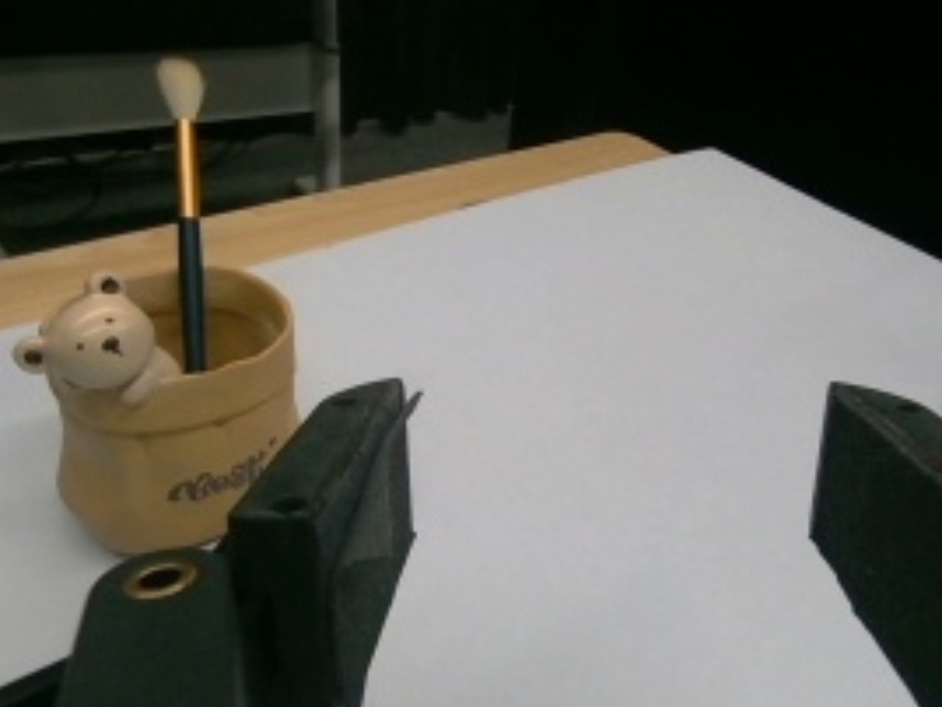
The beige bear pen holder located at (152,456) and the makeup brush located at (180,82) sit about 13.2 centimeters from each other.
